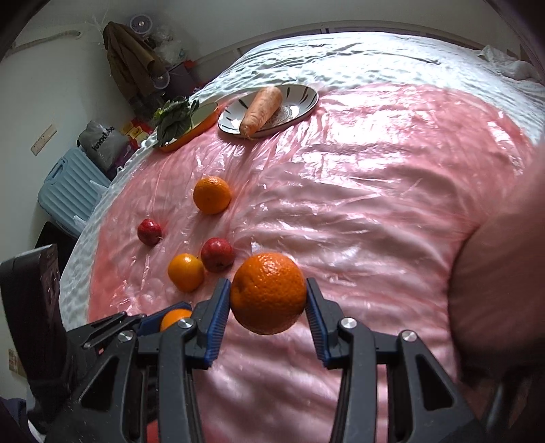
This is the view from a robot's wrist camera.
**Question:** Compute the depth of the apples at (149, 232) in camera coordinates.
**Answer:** 0.246 meters

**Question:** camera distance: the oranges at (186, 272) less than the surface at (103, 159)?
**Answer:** yep

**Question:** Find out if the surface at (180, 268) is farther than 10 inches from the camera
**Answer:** nope

